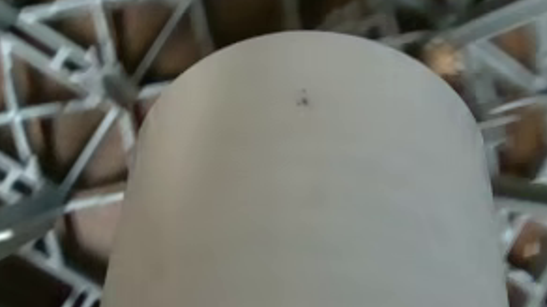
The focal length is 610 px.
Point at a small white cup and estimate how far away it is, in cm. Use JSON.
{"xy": [306, 210], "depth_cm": 8.1}
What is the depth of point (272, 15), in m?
0.258
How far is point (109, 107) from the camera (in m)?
0.243
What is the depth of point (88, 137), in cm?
24.4
